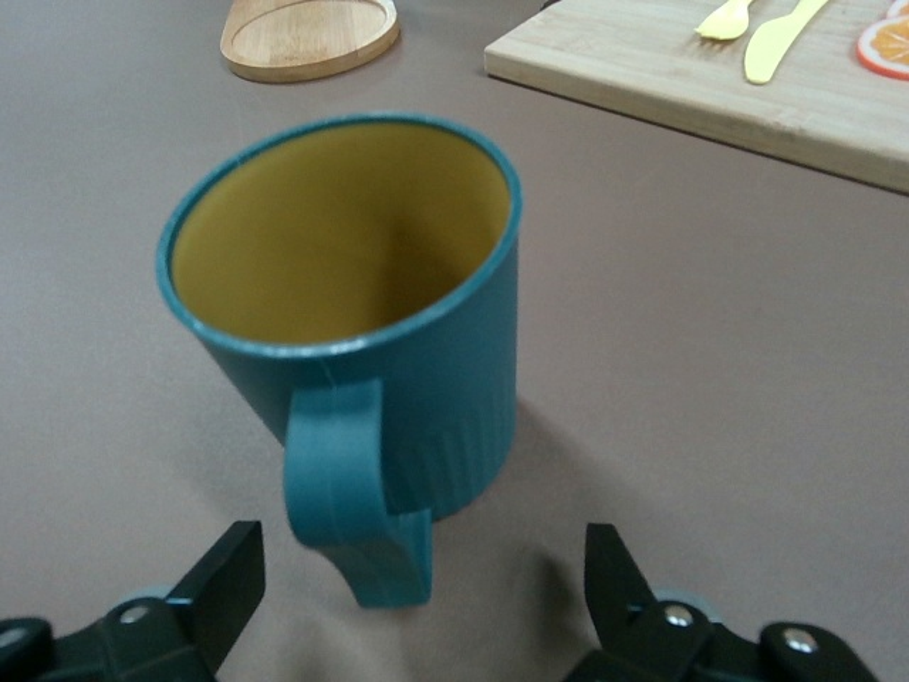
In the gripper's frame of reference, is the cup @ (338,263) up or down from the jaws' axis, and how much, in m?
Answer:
up 0.087 metres
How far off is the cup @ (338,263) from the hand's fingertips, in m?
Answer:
around 0.093 metres
